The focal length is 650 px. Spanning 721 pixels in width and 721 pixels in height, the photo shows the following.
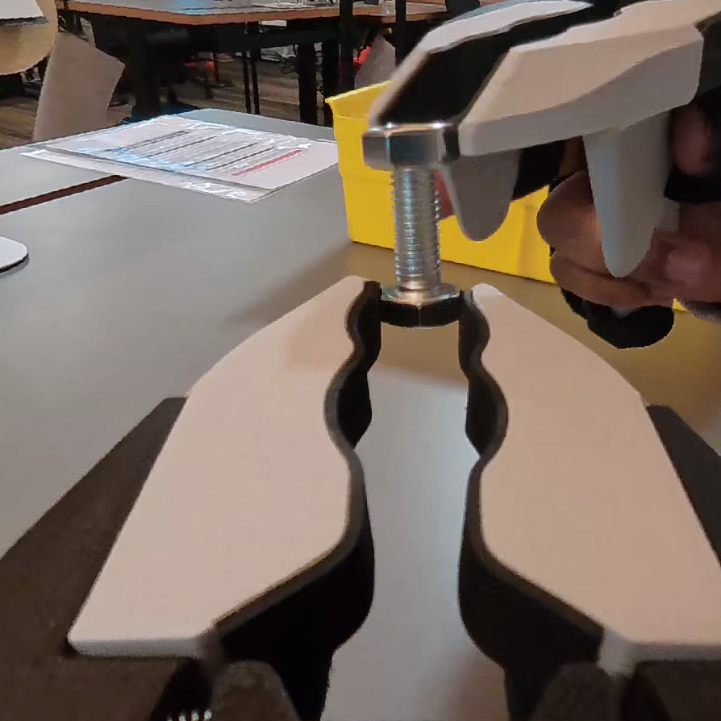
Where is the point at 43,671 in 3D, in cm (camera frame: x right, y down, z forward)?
(-2.9, 2.9, 6.6)

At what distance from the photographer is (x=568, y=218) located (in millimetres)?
203

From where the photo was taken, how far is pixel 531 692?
0.075 metres

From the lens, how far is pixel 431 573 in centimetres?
23.1

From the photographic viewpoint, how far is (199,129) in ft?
2.613

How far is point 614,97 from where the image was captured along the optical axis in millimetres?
121

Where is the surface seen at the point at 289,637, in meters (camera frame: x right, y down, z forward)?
(-0.007, 0.029, 0.071)

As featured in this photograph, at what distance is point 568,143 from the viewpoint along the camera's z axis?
0.202m

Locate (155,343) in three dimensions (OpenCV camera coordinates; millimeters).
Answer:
(-110, -10, 369)

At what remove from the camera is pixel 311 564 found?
0.073 m

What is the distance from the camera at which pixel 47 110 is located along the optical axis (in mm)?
2526

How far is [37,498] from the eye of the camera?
0.268m
